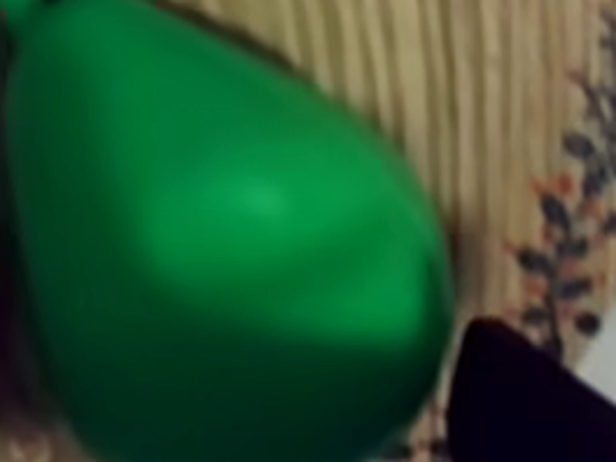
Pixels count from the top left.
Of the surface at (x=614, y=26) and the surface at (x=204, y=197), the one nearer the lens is the surface at (x=204, y=197).
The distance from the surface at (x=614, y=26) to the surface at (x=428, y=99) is 43 millimeters.
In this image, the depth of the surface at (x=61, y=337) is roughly 126 millimeters.
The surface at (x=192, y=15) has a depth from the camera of 159 millimeters.
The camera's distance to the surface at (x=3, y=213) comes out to 165 millimeters.
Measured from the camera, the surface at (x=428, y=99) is 173 millimeters away.
